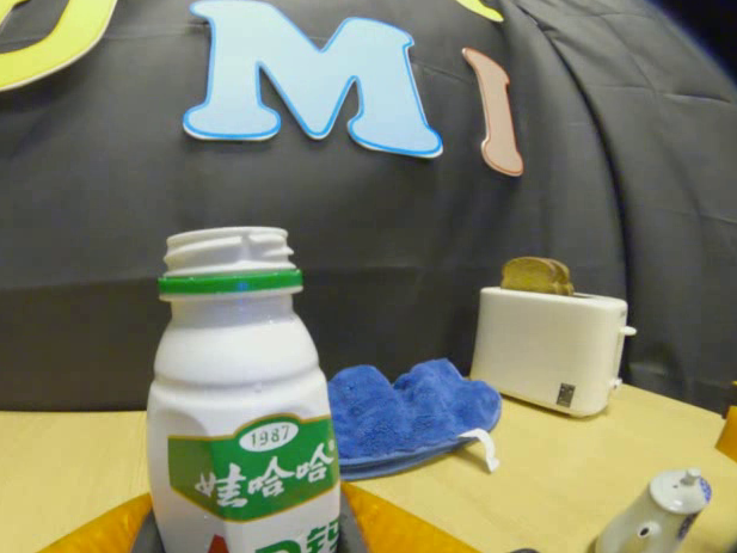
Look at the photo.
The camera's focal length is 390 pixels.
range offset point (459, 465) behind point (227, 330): 26.3 cm
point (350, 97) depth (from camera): 51.8 cm
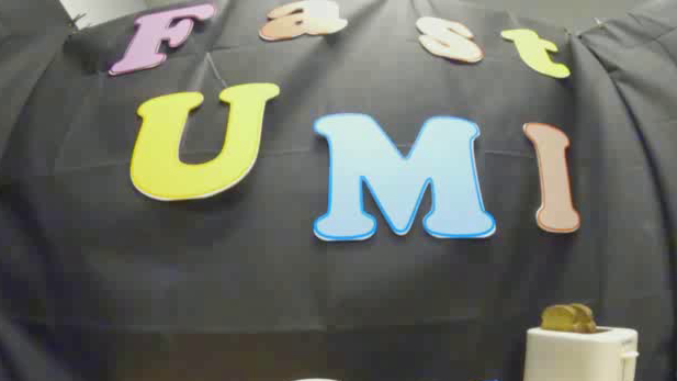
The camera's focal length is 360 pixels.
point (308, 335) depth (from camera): 61.8 cm
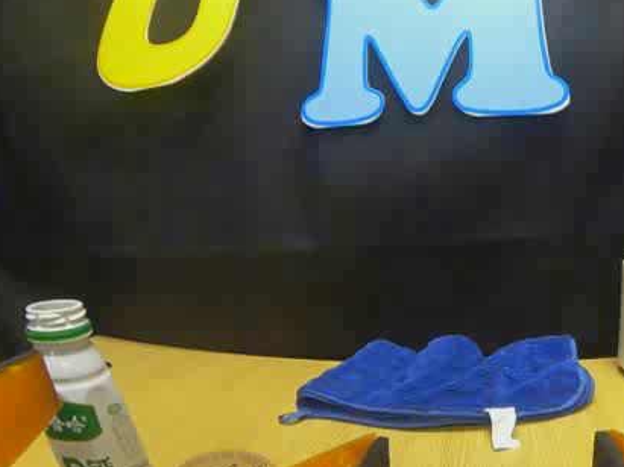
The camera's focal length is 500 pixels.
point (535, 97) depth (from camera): 53.9 cm
